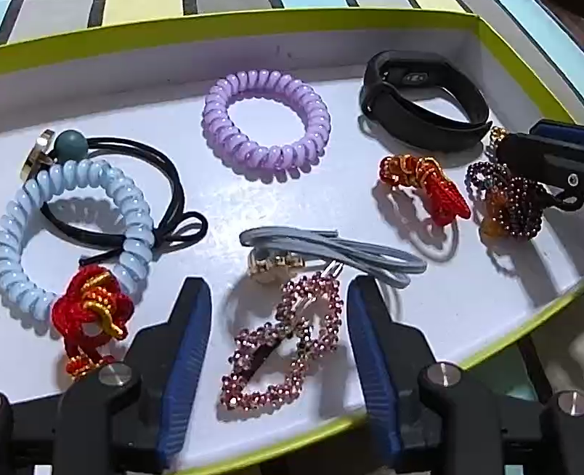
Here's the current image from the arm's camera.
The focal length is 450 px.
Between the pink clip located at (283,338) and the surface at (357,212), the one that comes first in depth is the pink clip located at (283,338).
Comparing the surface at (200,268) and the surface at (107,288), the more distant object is the surface at (200,268).
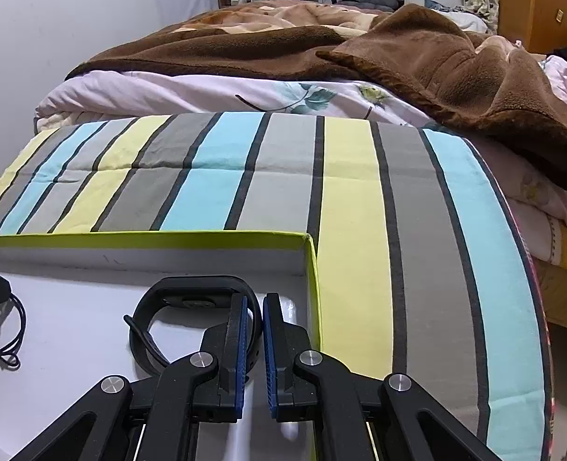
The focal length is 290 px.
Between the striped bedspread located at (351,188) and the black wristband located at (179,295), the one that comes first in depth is the black wristband.
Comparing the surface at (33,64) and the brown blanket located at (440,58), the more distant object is the surface at (33,64).
